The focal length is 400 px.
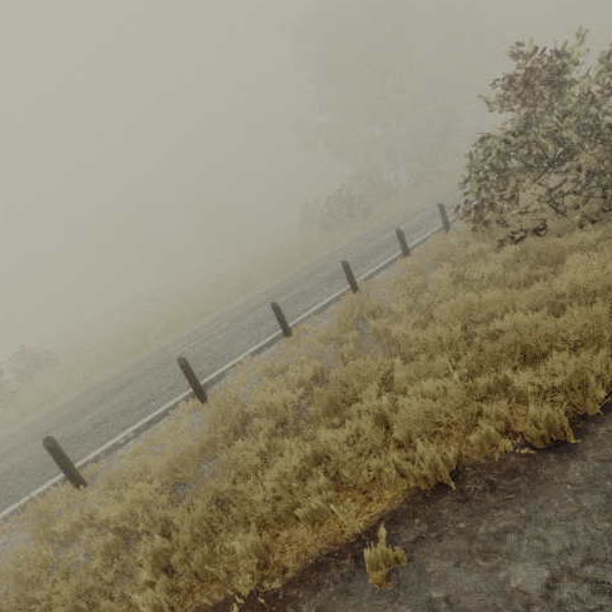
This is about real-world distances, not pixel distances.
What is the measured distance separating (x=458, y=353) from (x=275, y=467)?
3247 millimetres

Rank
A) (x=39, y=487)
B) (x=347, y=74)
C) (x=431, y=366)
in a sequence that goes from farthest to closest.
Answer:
(x=347, y=74), (x=39, y=487), (x=431, y=366)

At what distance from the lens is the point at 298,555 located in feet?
12.1

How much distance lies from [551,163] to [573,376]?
5.89m

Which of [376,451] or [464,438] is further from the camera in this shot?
[376,451]

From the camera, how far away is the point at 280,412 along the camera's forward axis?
573cm

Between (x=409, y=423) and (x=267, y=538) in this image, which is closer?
(x=267, y=538)

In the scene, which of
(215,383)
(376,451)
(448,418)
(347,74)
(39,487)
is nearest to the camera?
(448,418)

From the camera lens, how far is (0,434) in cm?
1283

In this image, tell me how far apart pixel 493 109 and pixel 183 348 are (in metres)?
10.2

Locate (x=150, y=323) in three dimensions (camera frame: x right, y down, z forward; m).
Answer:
(-9.04, 1.16, 23.31)

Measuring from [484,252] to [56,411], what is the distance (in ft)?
41.6

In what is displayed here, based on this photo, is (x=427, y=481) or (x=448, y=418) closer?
(x=427, y=481)

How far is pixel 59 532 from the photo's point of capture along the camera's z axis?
5.14 meters

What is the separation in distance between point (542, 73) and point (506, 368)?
6225 millimetres

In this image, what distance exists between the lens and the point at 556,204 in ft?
30.0

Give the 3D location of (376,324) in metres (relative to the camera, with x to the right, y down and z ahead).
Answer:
(1.35, 0.41, 7.71)

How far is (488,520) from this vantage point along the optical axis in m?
3.30

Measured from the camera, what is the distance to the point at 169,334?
18.2 metres

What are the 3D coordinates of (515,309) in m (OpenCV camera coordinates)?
(3.36, 0.10, 6.46)

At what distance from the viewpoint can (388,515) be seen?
12.3 ft
